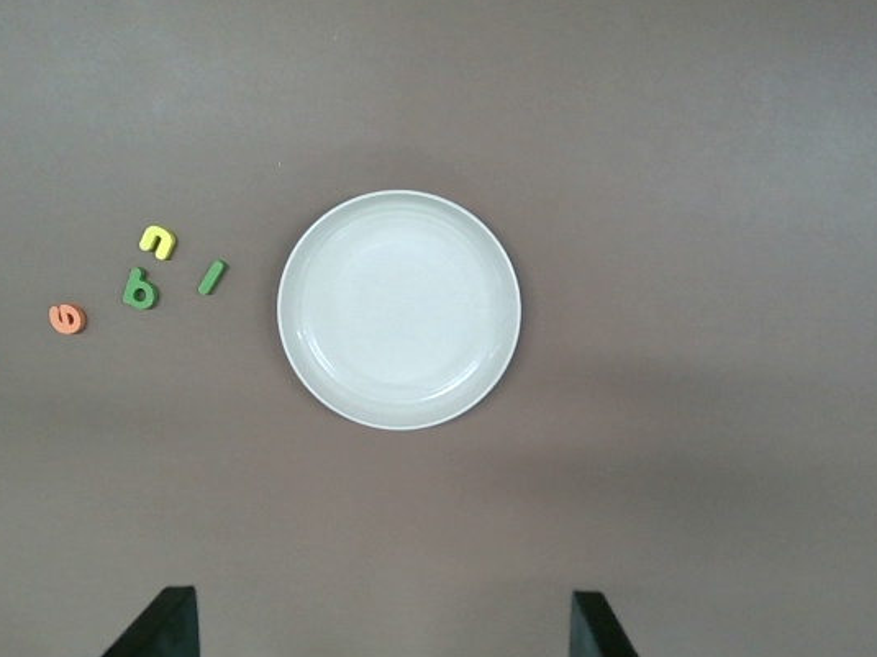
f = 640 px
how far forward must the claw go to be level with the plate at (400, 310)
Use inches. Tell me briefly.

Around 15.2 in to go.

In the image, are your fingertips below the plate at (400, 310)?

Yes.

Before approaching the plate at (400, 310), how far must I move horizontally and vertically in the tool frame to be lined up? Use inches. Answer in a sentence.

The gripper should go 0.5 in to the left and 2.8 in up.

